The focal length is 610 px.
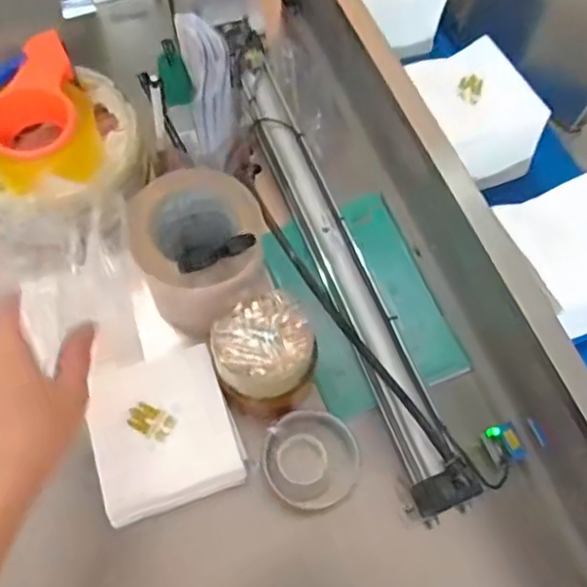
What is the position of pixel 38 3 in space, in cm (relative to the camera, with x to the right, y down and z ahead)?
(-35.4, -40.3, 84.9)

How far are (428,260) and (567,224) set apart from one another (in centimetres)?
14.1

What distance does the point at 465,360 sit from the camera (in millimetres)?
582

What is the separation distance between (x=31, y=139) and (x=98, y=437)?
1.047 feet

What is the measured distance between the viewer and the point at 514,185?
710 mm

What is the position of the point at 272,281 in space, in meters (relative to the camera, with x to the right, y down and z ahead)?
(-0.022, -0.012, 0.641)

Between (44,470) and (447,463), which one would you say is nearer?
(44,470)

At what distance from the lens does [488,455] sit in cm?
54.1

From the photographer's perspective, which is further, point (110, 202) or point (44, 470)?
point (110, 202)

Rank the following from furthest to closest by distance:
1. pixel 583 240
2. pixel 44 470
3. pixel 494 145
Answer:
pixel 494 145 → pixel 583 240 → pixel 44 470

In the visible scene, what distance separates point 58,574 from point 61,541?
3.7 centimetres

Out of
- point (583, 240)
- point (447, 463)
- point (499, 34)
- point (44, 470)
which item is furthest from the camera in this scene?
point (499, 34)

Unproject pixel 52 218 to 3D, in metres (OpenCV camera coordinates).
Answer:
(-0.216, -0.067, 0.548)

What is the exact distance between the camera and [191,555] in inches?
31.93

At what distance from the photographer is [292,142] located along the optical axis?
641mm

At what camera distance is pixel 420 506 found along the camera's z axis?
532 millimetres

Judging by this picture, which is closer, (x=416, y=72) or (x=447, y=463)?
(x=447, y=463)

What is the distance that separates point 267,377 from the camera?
1.565 ft

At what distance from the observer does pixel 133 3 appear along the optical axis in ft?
2.577

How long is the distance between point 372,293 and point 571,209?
0.718 ft

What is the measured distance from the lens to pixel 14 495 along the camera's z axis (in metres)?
0.363

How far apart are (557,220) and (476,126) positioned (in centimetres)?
13.7

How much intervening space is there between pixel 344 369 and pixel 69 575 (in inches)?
17.24
